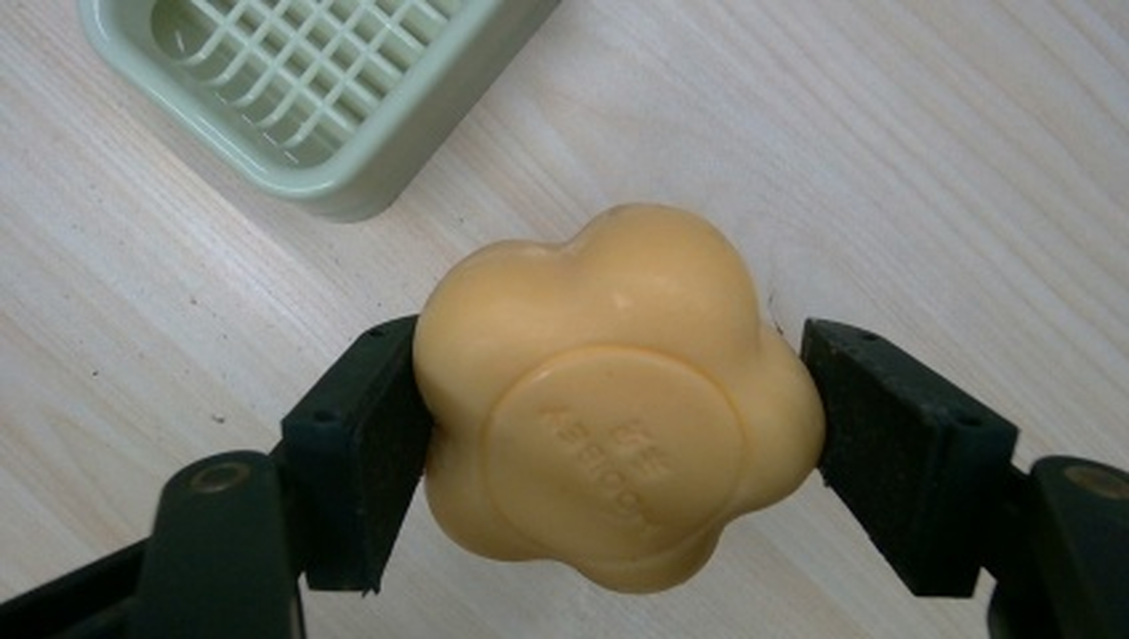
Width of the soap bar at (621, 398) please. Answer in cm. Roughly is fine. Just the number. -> 6
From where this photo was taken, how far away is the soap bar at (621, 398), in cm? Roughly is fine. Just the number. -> 7
